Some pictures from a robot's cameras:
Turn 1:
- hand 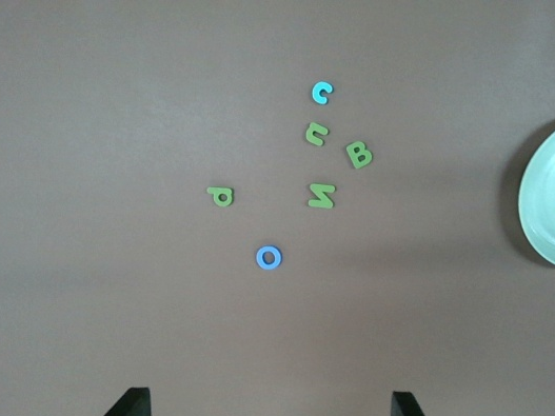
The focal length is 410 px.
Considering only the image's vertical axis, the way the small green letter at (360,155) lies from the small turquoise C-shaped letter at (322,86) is down.
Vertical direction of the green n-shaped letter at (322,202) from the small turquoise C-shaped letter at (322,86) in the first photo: down
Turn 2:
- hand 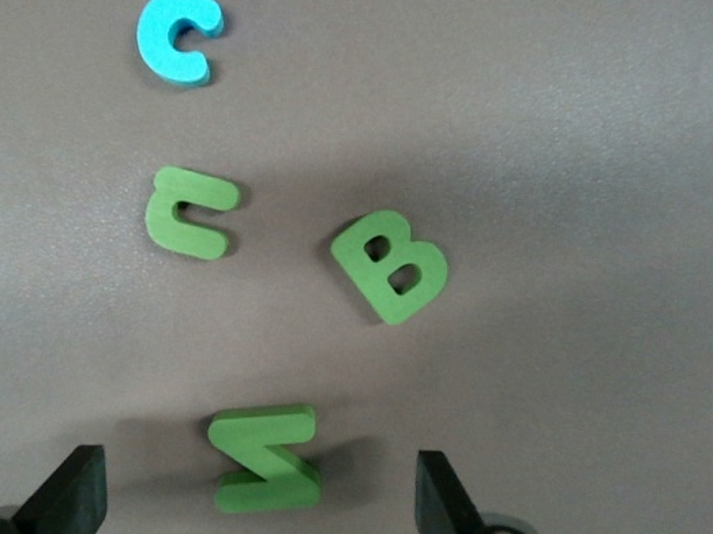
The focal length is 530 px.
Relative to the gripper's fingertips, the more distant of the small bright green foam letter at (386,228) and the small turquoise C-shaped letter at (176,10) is the small turquoise C-shaped letter.
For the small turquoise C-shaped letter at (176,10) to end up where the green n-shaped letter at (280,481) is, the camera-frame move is 28 millimeters right, 135 millimeters down and 13 millimeters forward.
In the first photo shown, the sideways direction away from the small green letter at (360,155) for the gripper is left.
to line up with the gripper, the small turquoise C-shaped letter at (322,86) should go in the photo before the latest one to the left.
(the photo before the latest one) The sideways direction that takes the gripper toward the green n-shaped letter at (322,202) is right.
